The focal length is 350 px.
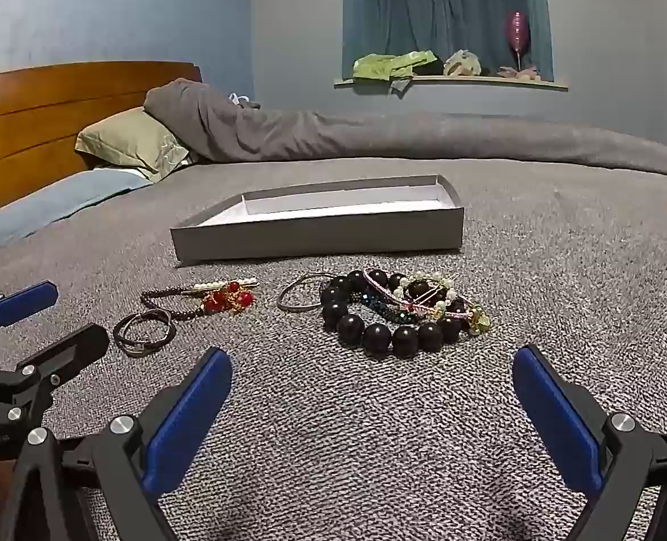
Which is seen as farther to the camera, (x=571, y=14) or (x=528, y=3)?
(x=528, y=3)

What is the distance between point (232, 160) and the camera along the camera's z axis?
3.666 feet

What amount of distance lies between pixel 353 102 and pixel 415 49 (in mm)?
830

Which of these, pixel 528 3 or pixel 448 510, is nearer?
pixel 448 510

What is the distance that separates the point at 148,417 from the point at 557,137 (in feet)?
3.166

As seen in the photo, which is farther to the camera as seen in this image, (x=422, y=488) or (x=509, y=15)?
(x=509, y=15)

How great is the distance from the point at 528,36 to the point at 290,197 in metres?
2.695

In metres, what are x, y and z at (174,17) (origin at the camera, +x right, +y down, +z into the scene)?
(-0.962, -1.423, 1.461)

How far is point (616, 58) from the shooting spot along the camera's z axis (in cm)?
142.2

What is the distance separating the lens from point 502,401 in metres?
0.143

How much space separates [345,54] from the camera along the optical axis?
2102mm

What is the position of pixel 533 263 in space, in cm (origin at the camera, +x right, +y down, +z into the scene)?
(16.1, -0.5, 25.0)

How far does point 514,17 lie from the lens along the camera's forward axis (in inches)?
74.71

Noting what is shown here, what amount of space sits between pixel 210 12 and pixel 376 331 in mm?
2440

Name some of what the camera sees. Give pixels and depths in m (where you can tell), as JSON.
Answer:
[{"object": "big black bead bracelet", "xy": [389, 330]}, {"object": "silver bangle", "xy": [299, 296]}, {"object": "wooden headboard", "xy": [4, 122]}, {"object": "empty grey box", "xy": [315, 235], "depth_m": 0.307}, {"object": "silver ring", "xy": [143, 330]}]

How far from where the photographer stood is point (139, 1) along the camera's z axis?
3.917 ft

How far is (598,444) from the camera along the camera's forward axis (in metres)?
0.055

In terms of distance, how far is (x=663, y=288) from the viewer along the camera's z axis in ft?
0.552
